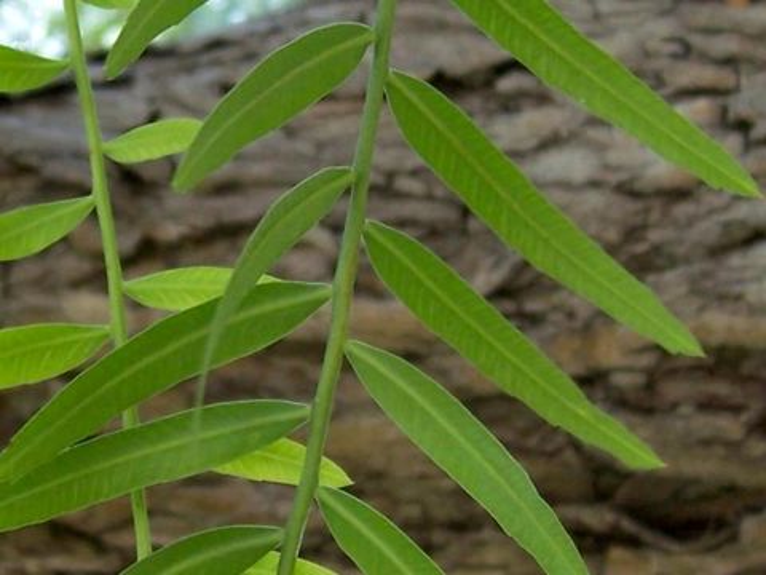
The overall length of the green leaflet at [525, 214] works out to 4.3 cm.
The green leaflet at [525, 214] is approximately 0.6 cm in width.
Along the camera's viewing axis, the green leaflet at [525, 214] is 20.9 cm out.
